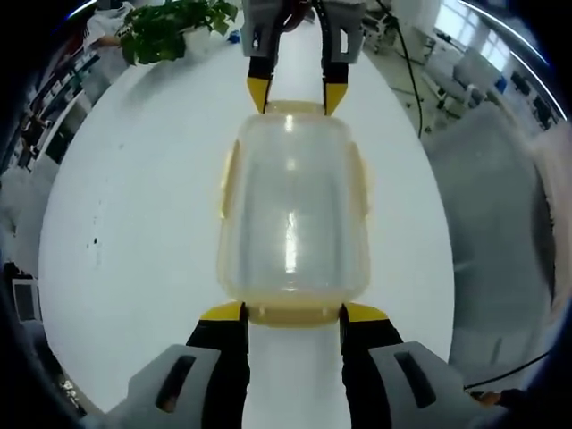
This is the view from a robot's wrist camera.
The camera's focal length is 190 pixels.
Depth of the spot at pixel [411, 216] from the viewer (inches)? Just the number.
8.6
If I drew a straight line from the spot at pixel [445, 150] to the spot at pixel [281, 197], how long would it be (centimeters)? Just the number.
29.8
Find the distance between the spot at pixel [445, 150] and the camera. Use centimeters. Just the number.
23.8
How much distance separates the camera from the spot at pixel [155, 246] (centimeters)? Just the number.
19.9
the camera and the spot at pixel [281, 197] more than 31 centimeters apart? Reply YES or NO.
NO
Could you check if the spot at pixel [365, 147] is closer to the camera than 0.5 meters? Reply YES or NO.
YES
